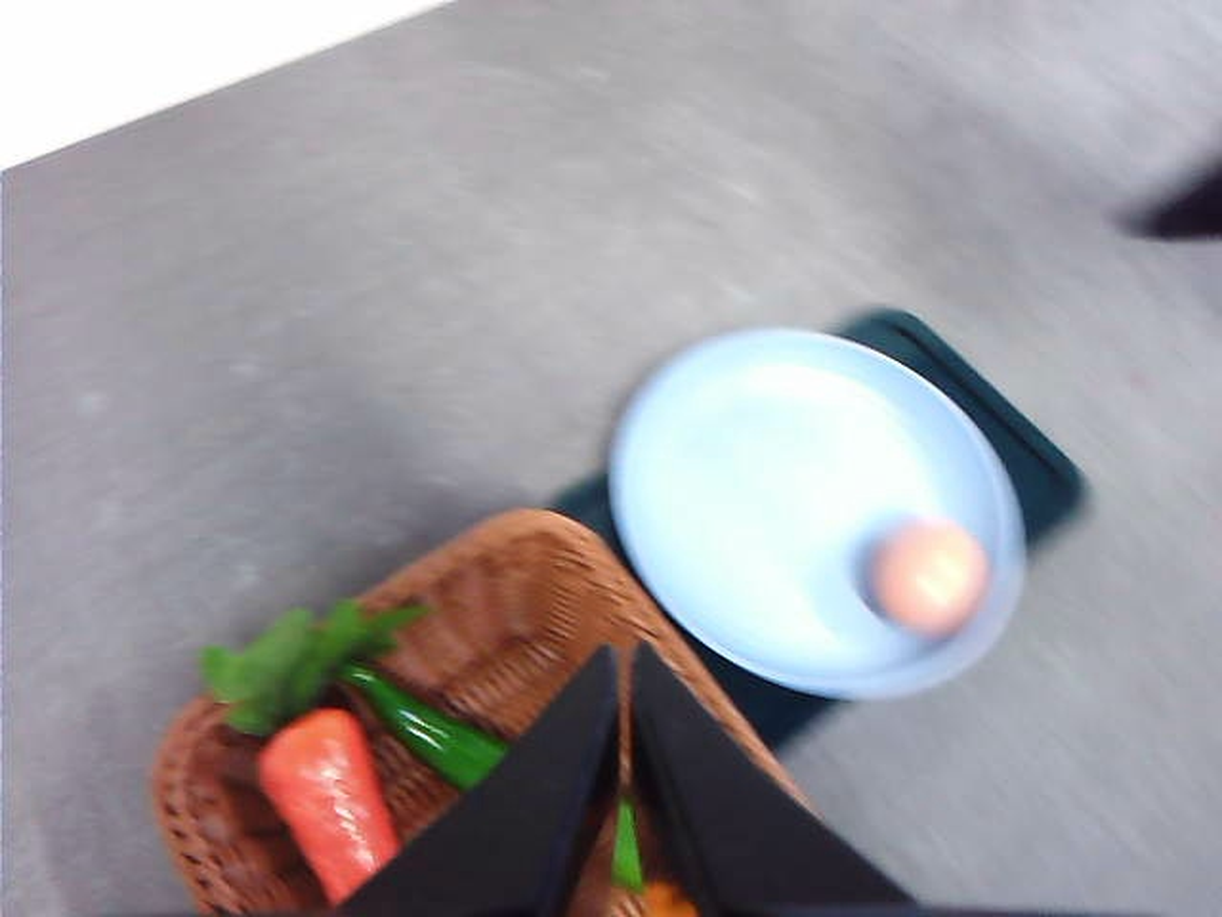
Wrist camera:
Question: Identify the green vegetable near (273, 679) and give its position relative to the camera as x, y, z in cm, using the axes x right, y down, z forward.
Answer: [-14.2, 8.7, 34.1]

Question: Where in 3D space is the egg, relative to the camera? Use the camera axes x right, y down, z forward and give the answer in cm.
Answer: [14.3, 5.4, 42.1]

Question: Find the orange-red toy carrot in the camera frame (x right, y down, z forward) and report its coordinates in cm.
Answer: [-11.9, 11.5, 32.6]

